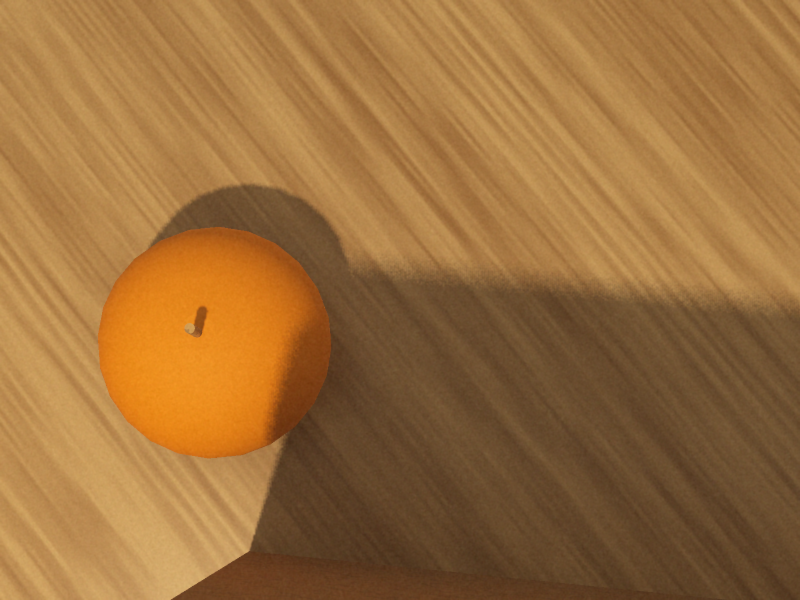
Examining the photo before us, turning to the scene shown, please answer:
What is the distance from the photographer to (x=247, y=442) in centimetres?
31.1

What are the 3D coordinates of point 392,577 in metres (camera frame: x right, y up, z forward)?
(-0.002, -0.071, 0.314)

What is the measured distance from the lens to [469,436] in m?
0.349

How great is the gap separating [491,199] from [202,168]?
0.281ft

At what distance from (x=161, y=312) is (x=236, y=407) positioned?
3.0 centimetres

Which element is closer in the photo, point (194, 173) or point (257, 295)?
point (257, 295)

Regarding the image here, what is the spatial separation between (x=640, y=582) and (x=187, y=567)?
128 millimetres

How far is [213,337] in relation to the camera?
0.974ft

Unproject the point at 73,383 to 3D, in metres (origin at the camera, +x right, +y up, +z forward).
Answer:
(-0.094, -0.024, 0.353)

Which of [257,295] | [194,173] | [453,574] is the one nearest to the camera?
[257,295]

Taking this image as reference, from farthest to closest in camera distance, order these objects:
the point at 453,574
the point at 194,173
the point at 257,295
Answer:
the point at 194,173 > the point at 453,574 > the point at 257,295

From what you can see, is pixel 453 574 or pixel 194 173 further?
pixel 194 173

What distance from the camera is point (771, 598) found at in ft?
1.125

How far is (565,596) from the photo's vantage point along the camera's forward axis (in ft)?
1.017

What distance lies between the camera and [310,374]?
12.26 inches

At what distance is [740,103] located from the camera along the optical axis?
1.182ft

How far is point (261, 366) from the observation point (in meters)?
0.300

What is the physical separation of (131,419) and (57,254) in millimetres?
71

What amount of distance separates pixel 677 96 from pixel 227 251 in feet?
0.475

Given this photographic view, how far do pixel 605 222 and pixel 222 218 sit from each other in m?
0.112

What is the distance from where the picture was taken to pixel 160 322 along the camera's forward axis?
29.9cm

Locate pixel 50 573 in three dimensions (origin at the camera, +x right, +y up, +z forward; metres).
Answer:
(-0.099, -0.078, 0.346)
